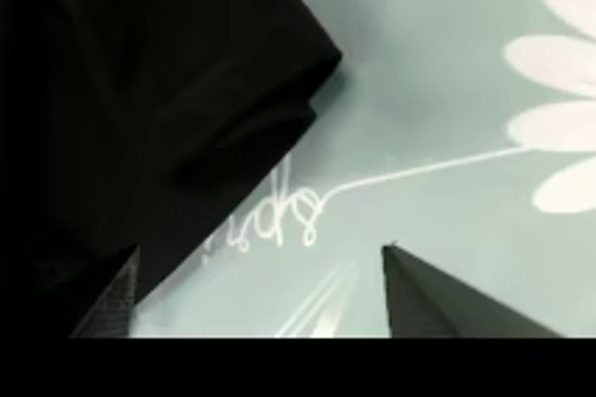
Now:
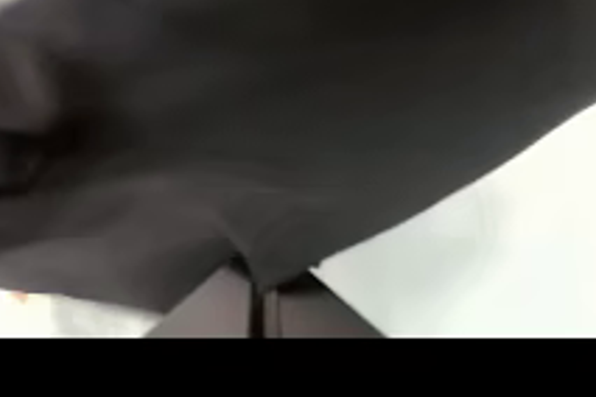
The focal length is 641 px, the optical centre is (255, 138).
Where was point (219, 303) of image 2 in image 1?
on the gripper
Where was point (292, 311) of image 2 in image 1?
on the gripper
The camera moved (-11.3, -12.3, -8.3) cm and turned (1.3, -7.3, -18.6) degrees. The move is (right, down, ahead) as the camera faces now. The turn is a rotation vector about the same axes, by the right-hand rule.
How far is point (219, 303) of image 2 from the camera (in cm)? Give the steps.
Match in image 1: it moves with the camera, so can't triangulate
Depth by eye ~ 14.8 cm
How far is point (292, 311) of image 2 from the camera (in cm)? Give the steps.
Match in image 1: it moves with the camera, so can't triangulate
Depth by eye ~ 14.7 cm
